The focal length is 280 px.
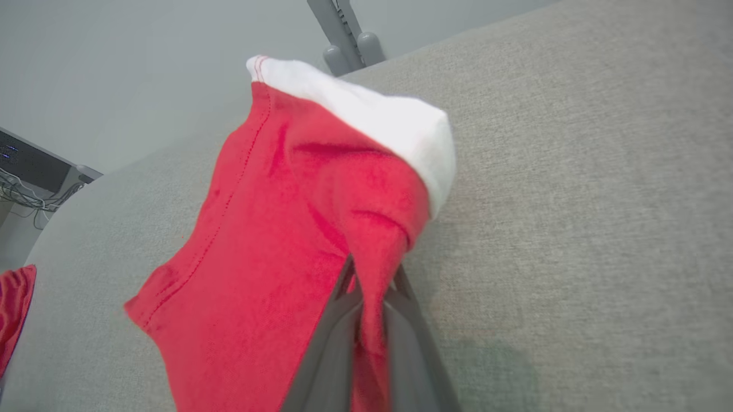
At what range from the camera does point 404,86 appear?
0.229 metres

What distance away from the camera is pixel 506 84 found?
18.6 centimetres

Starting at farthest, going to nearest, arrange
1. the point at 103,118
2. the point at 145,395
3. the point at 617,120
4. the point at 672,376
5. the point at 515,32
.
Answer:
the point at 103,118 > the point at 515,32 > the point at 145,395 > the point at 617,120 > the point at 672,376

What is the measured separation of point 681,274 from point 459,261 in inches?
3.42

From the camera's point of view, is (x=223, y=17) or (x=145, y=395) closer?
(x=145, y=395)

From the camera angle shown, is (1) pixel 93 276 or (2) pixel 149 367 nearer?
(2) pixel 149 367

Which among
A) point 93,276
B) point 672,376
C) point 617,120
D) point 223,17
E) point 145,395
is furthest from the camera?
point 223,17

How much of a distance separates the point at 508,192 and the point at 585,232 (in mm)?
39

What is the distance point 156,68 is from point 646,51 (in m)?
0.781

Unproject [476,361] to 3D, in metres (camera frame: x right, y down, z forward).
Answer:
(0.047, 0.058, 0.123)

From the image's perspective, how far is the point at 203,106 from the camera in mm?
673

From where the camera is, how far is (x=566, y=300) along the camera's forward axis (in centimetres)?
11.9

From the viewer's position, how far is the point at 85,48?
21.16 inches

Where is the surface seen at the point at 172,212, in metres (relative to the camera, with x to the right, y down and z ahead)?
(-0.193, -0.017, 0.274)

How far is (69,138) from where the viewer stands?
769 mm

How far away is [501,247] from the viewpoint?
0.138 m

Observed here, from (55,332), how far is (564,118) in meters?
0.481

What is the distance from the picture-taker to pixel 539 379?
0.368 feet

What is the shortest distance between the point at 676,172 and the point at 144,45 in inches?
31.09

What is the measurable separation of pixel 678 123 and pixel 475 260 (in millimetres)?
122

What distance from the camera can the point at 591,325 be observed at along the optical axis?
113 mm

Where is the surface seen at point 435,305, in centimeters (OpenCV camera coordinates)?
(3.3, 3.8, 13.8)

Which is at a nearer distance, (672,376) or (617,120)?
(672,376)
